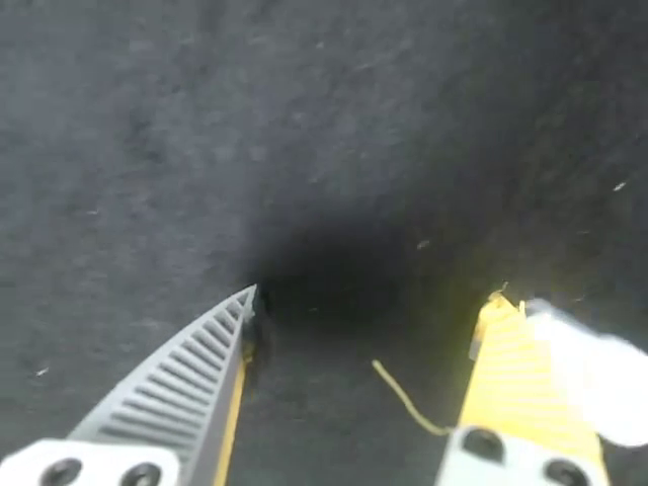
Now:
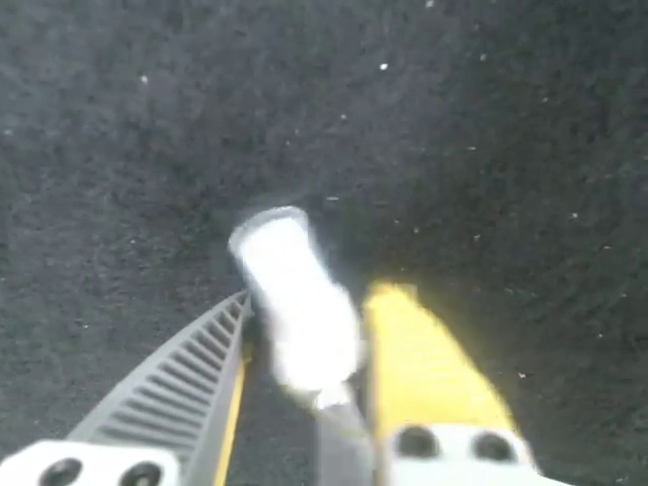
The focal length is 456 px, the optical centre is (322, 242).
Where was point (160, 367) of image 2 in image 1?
on the gripper
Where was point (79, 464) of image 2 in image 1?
on the gripper
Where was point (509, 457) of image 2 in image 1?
on the gripper
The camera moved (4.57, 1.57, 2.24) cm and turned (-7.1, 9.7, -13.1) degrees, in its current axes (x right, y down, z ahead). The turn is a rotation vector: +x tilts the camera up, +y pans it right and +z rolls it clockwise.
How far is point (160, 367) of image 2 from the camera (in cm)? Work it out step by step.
In image 1: it moves with the camera, so can't triangulate
Depth by eye ~ 9.8 cm
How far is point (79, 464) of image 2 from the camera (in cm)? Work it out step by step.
In image 1: it moves with the camera, so can't triangulate
Depth by eye ~ 7.1 cm
